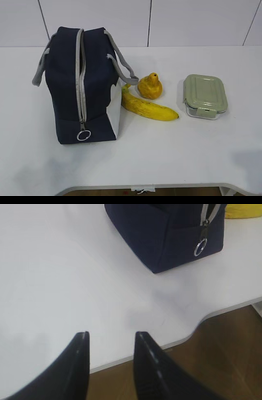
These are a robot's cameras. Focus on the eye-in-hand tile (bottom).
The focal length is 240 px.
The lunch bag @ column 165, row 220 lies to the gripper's right.
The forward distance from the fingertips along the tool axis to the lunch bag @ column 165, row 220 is 0.245 m.
